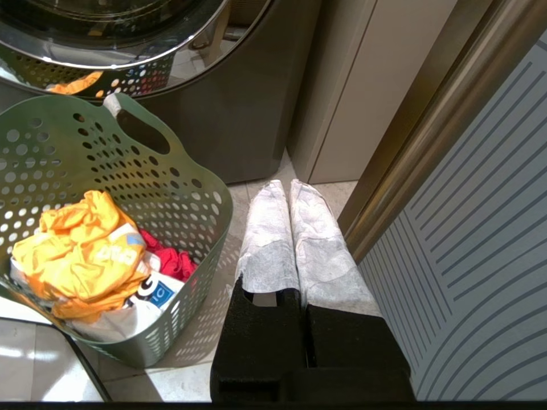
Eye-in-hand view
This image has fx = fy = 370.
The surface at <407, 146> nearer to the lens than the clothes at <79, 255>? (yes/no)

yes

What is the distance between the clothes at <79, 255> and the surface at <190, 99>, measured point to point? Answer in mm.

333 millimeters

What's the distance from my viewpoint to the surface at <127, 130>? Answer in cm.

56.7 centimeters

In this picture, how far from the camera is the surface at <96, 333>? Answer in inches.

23.6 inches

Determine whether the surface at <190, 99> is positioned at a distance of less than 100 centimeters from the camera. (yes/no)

yes

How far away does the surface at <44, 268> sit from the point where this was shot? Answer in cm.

61.2 centimeters

